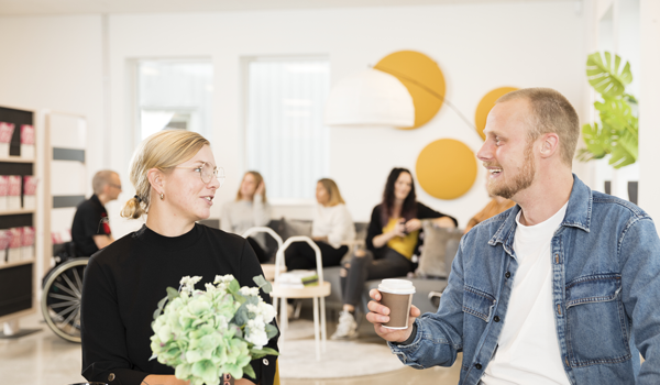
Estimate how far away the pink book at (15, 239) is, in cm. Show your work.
Edges: (15, 227), (15, 248)
Real span ≈ 16.7 cm
Apparent span = 248 - 227 = 21 px
Focal length ≈ 590 px
Distance = focal length · real span / apparent span = 590 · 16.7 / 21 = 469.2 cm
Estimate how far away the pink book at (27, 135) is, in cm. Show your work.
Edges: (27, 124), (27, 144)
Real span ≈ 16.9 cm
Apparent span = 144 - 124 = 20 px
Distance = focal length · real span / apparent span = 590 · 16.9 / 20 = 498.6 cm
